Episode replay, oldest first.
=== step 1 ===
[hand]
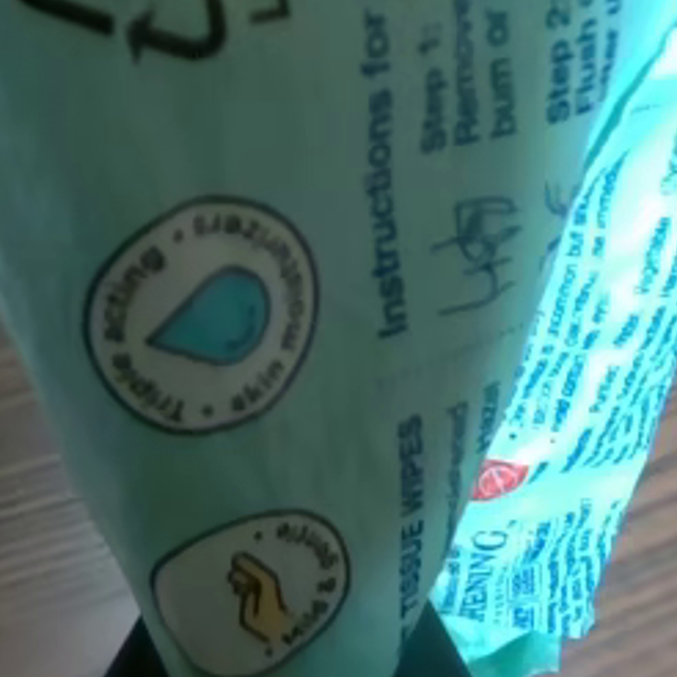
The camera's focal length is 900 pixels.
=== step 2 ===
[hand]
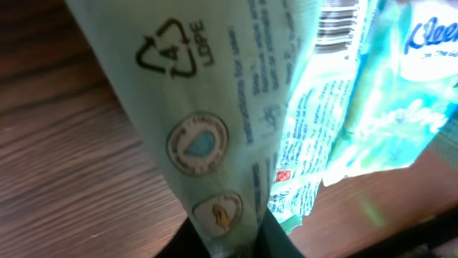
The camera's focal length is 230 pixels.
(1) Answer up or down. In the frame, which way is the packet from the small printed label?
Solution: up
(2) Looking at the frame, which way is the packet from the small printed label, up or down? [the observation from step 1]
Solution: up
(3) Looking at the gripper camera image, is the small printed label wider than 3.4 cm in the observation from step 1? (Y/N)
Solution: N
